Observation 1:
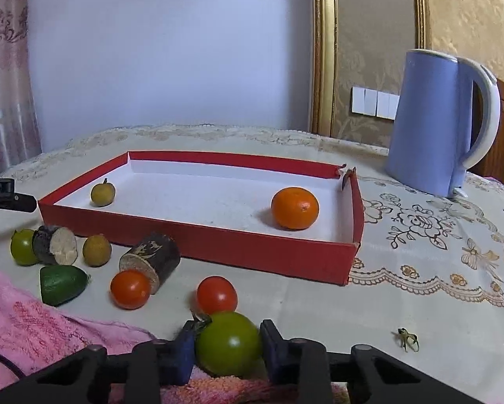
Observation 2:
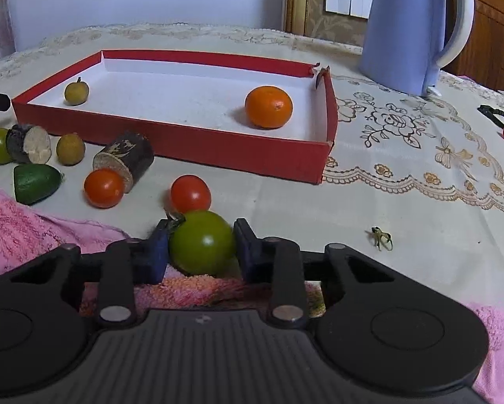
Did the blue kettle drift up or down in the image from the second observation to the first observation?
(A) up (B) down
(B)

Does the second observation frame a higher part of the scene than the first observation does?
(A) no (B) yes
(A)

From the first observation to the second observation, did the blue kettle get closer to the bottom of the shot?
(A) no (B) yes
(A)

